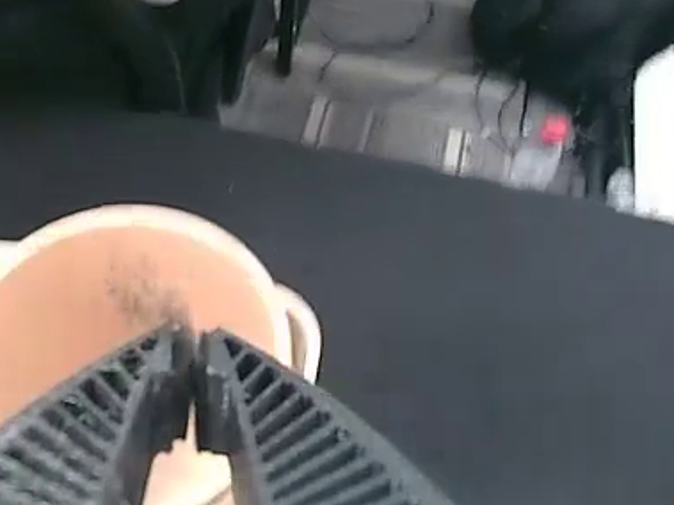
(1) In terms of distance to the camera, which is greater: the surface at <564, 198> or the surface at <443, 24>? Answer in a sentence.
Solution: From the camera's viewpoint, the farther of the surface at <564, 198> and the surface at <443, 24> is the surface at <443, 24>.
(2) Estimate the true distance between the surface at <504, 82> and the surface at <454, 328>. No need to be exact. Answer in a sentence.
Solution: The distance from the surface at <504, 82> to the surface at <454, 328> is 71 cm.
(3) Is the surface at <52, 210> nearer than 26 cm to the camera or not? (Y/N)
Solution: N
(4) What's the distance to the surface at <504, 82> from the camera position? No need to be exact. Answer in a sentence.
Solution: Looking through the camera, the surface at <504, 82> is about 103 cm away.
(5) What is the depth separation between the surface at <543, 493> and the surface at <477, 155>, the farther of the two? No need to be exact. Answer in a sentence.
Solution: Behind the surface at <543, 493>, at a greater camera distance, sits the surface at <477, 155>, by 62 cm.
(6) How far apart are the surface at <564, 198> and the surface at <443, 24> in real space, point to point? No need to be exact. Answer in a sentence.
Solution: Measured in 3D, the distance from the surface at <564, 198> to the surface at <443, 24> is 72 cm.
